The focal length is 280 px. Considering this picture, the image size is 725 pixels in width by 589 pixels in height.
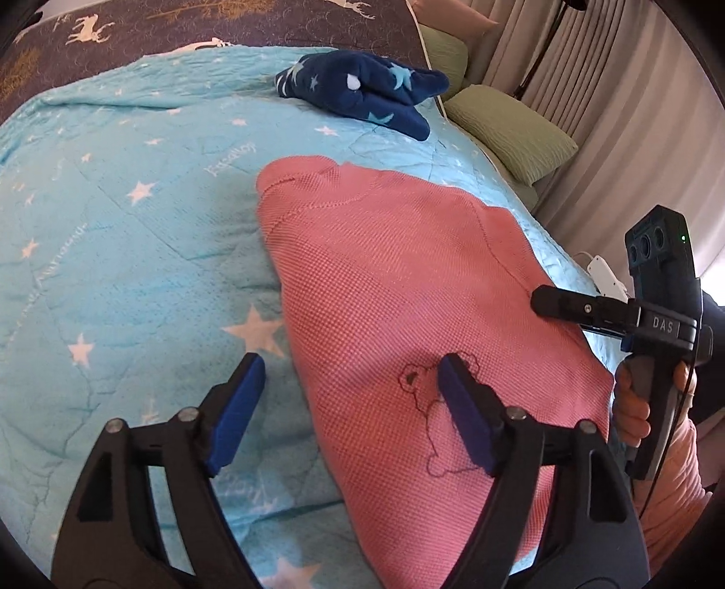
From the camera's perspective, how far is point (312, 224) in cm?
13.2

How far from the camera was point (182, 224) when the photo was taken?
0.535 ft

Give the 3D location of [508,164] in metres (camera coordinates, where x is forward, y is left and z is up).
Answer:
(0.769, -0.533, 0.415)

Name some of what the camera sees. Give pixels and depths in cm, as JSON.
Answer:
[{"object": "dark blue star cloth", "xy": [363, 91], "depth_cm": 31.9}, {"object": "bed", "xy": [113, 249], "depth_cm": 13.5}]

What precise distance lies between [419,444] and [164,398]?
110 millimetres

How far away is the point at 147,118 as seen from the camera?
26.2 centimetres

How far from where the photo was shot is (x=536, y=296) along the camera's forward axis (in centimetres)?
14.1

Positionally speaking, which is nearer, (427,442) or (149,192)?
(427,442)

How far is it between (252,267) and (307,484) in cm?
12.0

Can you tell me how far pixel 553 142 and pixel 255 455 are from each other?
3.574 feet

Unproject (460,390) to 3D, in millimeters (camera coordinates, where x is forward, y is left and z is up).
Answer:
(86, -38, -35)

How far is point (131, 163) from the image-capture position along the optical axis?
19.3 centimetres

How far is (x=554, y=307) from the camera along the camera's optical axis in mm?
134

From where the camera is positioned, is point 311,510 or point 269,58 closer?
point 311,510

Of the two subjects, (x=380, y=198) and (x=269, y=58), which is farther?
(x=269, y=58)

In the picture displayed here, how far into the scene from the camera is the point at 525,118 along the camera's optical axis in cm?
74.4

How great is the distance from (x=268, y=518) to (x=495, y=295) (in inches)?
6.18

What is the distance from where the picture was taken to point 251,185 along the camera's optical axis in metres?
0.203
